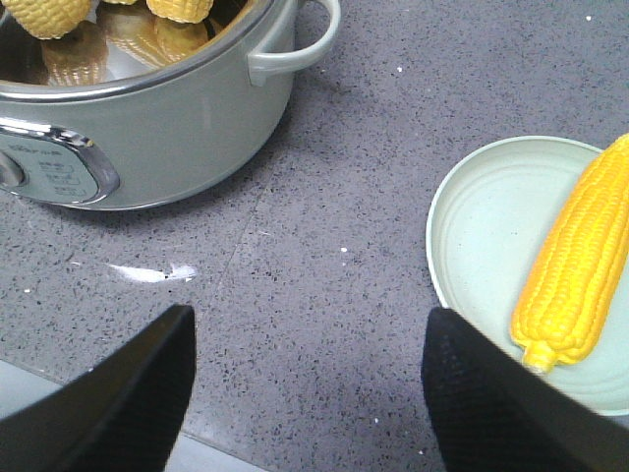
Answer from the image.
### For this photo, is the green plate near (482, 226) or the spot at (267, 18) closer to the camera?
the spot at (267, 18)

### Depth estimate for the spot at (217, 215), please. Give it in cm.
36 centimeters

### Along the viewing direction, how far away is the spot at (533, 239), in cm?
36 centimeters

